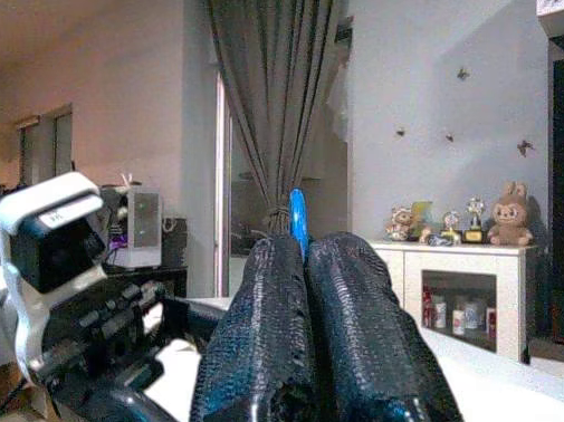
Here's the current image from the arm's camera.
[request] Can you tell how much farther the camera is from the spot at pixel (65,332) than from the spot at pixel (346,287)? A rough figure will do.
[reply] 14 centimeters.
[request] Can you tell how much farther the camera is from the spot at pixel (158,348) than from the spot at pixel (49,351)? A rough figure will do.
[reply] 4 centimeters.
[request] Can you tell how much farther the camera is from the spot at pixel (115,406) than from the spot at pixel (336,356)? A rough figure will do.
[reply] 12 centimeters.
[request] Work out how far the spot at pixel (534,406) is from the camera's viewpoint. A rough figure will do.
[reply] 52 centimeters.
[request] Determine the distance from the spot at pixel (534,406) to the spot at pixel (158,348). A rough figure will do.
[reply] 48 centimeters.
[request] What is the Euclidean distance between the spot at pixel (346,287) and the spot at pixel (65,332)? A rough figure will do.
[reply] 19 centimeters.
